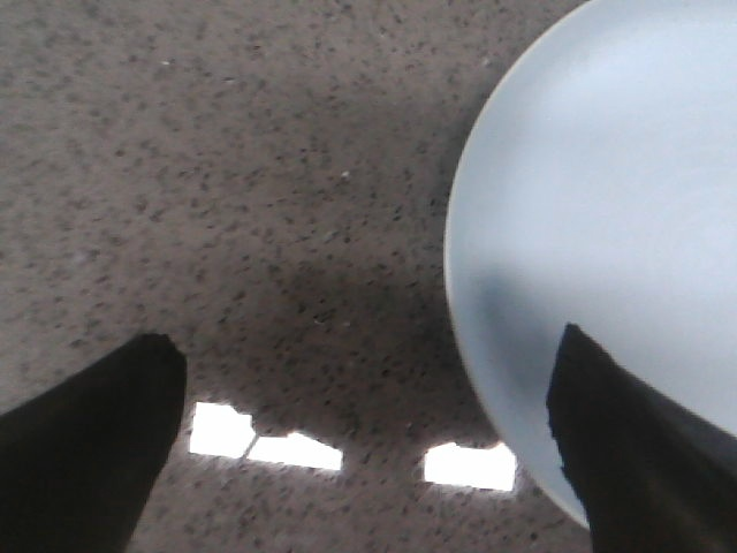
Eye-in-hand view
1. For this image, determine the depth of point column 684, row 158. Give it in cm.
about 19.0 cm
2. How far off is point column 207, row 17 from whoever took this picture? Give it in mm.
about 201 mm
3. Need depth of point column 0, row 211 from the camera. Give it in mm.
about 194 mm
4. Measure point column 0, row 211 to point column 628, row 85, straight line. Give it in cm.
about 21.8 cm
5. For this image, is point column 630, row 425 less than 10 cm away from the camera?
yes
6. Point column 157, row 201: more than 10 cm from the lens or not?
yes
